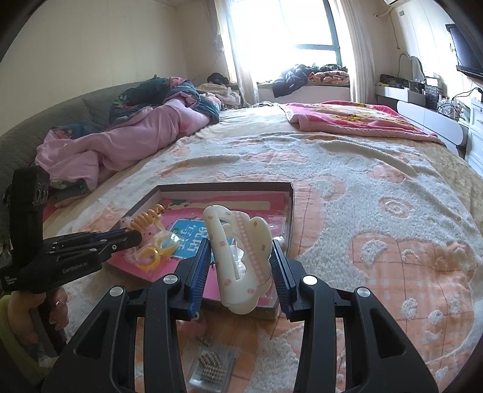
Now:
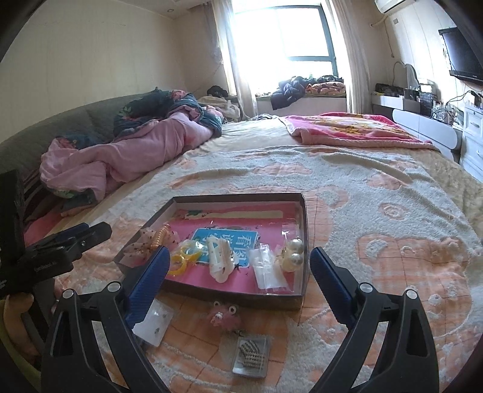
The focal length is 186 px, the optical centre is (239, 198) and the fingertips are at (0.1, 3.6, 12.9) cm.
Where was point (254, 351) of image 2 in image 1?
[214, 364]
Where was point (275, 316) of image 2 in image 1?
[246, 326]
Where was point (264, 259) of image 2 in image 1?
[240, 258]
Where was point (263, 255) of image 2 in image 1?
[239, 253]
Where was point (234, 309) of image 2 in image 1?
[197, 314]
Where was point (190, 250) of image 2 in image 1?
[164, 243]
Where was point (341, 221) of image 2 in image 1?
[335, 216]
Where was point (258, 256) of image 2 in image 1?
[234, 253]
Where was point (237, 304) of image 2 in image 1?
[203, 309]
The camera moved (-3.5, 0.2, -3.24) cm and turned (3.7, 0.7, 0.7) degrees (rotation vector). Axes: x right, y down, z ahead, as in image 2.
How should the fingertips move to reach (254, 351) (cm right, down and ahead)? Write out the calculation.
In image 1: (214, 364)
Lens distortion: too large to triangulate
Depth ≈ 13.1 cm
Right of the camera ≈ 1.4 cm
Down from the camera ≈ 14.4 cm
Offset = (right, down, depth) - fingertips = (1.4, 14.4, 13.1) - (0.1, 3.6, 12.9) = (1.3, 10.8, 0.2) cm
If I closed now, would that point be between the fingertips? no
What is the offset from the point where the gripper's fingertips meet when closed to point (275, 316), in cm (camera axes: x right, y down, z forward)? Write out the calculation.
In image 1: (246, 326)
Lens distortion: too large to triangulate
Depth ≈ 18.1 cm
Right of the camera ≈ 4.2 cm
Down from the camera ≈ 13.6 cm
Offset = (right, down, depth) - fingertips = (4.2, 13.6, 18.1) - (0.1, 3.6, 12.9) = (4.1, 10.0, 5.2) cm
If I closed now, would that point be between the fingertips? no
